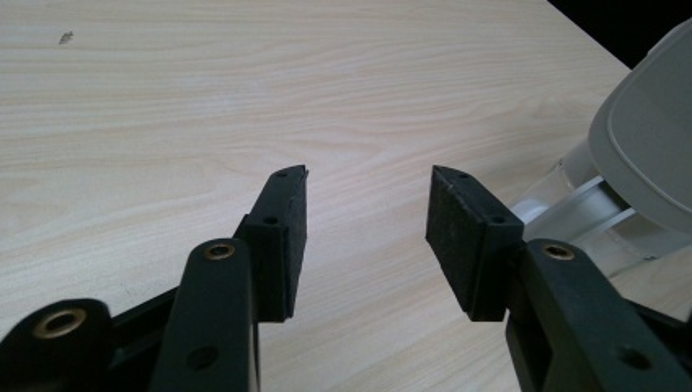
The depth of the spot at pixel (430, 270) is 9 inches.
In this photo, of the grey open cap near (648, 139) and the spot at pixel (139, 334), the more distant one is the grey open cap near (648, 139).
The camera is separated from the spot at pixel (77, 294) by 6 inches.
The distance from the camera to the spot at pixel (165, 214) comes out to 8 inches.
